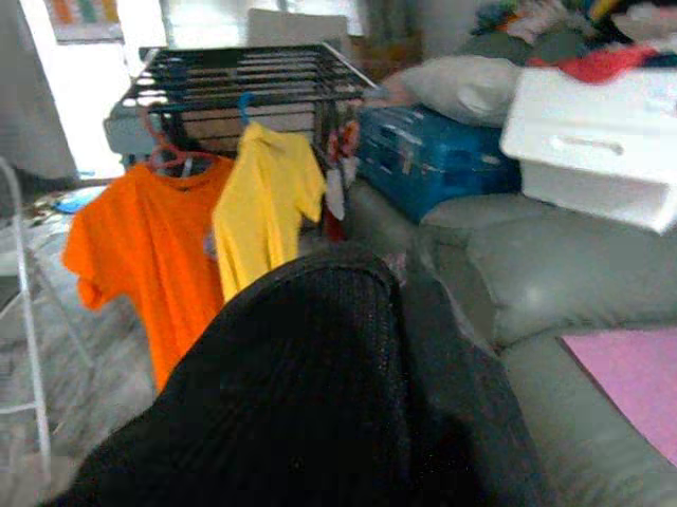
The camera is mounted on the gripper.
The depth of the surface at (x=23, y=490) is 956 mm.
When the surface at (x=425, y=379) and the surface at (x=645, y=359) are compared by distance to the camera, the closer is the surface at (x=425, y=379).
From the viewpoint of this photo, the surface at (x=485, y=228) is 869 mm away.
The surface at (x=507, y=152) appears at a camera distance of 935 mm.
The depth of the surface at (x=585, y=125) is 837 mm.
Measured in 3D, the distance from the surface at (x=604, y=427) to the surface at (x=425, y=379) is 687 mm.
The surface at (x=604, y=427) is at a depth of 602 mm.
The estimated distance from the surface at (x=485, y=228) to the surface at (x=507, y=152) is 196 mm.
